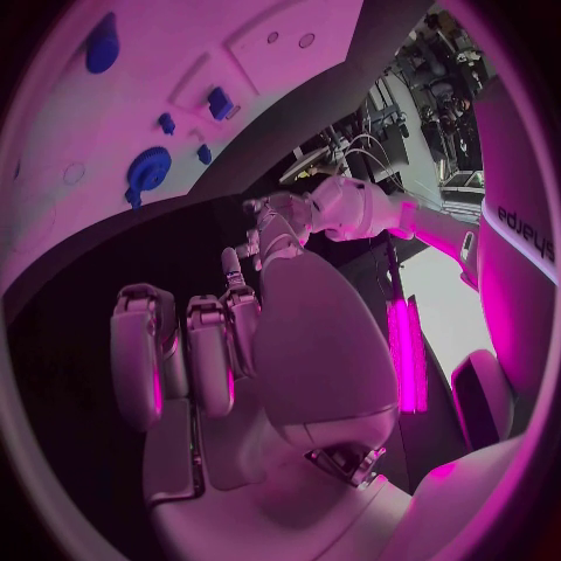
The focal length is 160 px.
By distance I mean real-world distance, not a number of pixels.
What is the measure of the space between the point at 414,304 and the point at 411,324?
6.4 cm

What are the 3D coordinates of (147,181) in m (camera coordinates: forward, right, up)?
(0.143, -0.161, 0.099)

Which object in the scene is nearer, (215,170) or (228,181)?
(215,170)

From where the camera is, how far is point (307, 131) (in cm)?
43.6

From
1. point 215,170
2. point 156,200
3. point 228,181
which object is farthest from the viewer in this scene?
point 228,181

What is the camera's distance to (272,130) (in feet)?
1.003

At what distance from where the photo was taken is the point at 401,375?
16.57 inches

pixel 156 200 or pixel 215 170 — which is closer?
pixel 156 200

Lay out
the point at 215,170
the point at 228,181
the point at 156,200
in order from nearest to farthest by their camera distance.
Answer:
1. the point at 156,200
2. the point at 215,170
3. the point at 228,181

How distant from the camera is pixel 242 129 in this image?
22.9cm

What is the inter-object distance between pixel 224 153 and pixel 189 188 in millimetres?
100

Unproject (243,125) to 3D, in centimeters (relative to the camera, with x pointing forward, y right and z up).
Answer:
(21.8, -5.6, 21.3)

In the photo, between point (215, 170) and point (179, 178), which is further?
point (215, 170)

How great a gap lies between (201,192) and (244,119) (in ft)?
0.771

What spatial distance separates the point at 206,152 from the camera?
0.202 metres

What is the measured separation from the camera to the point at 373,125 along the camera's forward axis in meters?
0.935

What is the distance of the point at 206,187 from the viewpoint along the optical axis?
1.227 ft

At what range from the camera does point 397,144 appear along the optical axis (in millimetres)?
929

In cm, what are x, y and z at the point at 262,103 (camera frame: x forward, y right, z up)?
(18.6, -2.2, 22.1)

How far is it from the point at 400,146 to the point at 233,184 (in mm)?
1457

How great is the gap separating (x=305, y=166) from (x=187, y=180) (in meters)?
1.565

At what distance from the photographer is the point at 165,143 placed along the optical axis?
13.5cm

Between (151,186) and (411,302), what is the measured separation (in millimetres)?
787
